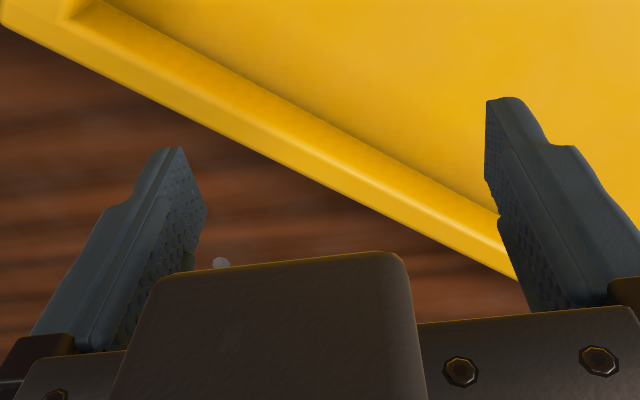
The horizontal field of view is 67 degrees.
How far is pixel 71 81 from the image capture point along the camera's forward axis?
335mm

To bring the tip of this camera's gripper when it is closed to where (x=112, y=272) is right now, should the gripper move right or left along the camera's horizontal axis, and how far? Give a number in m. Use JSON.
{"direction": "left", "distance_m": 0.053}

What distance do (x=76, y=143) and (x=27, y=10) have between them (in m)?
0.163

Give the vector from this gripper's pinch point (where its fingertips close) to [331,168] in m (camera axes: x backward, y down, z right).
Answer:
(-0.108, -0.004, 0.002)

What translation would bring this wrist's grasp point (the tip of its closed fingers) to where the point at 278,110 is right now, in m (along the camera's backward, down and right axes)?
(-0.110, -0.037, -0.028)

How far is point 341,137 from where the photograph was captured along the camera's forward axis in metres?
0.286

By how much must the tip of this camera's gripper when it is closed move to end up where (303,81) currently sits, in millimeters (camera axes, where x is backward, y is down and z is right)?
(-120, -55, -14)

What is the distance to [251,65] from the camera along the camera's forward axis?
0.272 meters

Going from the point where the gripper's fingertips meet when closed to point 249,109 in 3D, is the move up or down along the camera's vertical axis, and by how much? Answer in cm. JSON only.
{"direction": "up", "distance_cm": 3.4}

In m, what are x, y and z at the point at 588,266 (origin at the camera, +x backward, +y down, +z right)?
(-0.088, 0.012, 0.049)

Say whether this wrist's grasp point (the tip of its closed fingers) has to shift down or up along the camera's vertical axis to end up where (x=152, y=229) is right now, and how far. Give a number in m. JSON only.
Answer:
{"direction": "down", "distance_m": 0.021}

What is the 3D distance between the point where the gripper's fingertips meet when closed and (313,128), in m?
0.121

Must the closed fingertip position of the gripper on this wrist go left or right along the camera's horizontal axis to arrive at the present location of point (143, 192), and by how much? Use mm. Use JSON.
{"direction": "left", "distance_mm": 54}

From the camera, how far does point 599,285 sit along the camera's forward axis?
0.085 meters

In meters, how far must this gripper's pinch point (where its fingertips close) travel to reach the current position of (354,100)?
0.135

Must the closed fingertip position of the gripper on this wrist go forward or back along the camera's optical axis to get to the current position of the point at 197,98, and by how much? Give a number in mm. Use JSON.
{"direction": "forward", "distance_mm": 84}

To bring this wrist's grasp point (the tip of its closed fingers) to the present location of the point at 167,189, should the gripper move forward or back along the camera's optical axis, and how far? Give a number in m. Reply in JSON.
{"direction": "back", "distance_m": 0.018}

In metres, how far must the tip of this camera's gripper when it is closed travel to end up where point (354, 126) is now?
0.142

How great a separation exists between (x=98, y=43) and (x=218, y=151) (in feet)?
0.486

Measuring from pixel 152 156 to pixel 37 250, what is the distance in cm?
35.5
